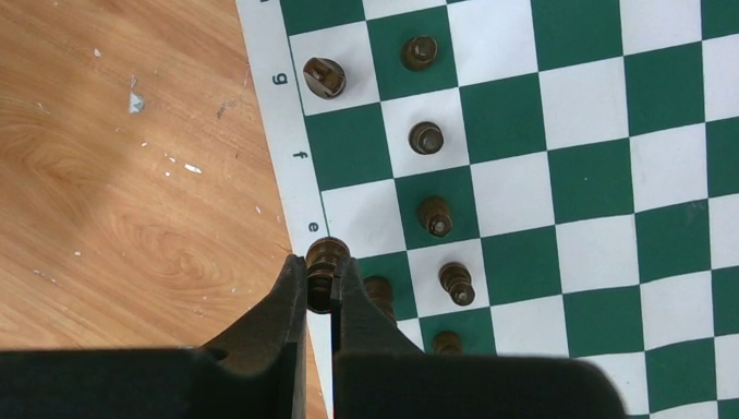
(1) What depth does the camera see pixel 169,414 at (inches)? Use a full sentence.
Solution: The estimated depth of pixel 169,414 from the camera is 1.2 inches.
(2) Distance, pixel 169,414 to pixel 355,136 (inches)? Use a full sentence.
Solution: Taking depth into account, pixel 169,414 and pixel 355,136 are 8.0 inches apart.
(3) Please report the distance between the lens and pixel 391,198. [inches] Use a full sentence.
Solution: Pixel 391,198 sits 9.2 inches from the camera.
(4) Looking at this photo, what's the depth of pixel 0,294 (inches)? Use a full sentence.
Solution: Pixel 0,294 sits 9.6 inches from the camera.
